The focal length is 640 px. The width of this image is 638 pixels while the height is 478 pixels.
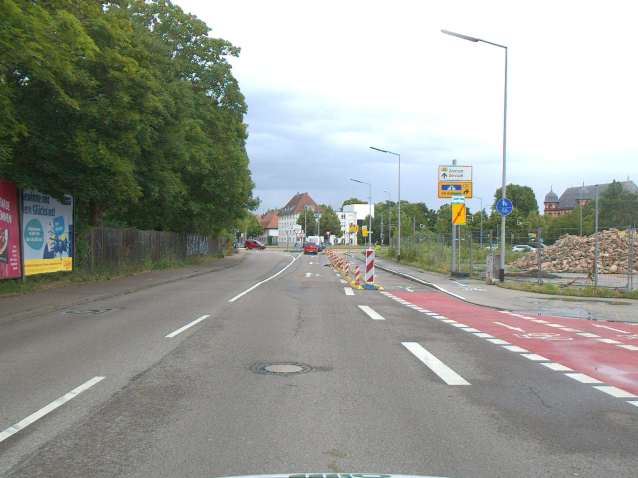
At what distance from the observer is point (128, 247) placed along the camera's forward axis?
2639 cm

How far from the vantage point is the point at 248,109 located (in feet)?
134

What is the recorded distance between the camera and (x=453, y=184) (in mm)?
29499

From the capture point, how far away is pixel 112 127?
18474mm

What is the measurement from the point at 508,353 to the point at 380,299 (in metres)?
8.31

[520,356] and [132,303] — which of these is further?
[132,303]

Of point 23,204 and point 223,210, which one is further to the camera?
point 223,210

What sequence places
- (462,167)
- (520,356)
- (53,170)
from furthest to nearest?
1. (462,167)
2. (53,170)
3. (520,356)

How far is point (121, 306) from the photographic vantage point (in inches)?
575

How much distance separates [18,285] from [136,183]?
22.2ft

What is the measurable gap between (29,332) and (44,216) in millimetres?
10532

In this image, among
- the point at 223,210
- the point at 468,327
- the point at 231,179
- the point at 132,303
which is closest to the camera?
the point at 468,327

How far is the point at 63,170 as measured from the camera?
17717 millimetres

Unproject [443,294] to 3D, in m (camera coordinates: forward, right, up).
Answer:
(19.32, 3.71, -1.58)

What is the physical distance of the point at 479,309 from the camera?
14.8m

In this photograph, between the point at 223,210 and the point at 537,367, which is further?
the point at 223,210

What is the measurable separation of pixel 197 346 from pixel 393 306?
7372 mm

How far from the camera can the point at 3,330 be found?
10.8 metres

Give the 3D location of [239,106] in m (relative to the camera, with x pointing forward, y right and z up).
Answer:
(41.25, -5.08, 8.11)

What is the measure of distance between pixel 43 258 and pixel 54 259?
734 mm

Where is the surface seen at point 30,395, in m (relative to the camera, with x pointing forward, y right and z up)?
(6.20, -2.80, -1.45)

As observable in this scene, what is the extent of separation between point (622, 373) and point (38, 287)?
1555 cm

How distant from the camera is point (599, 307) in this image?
16016mm
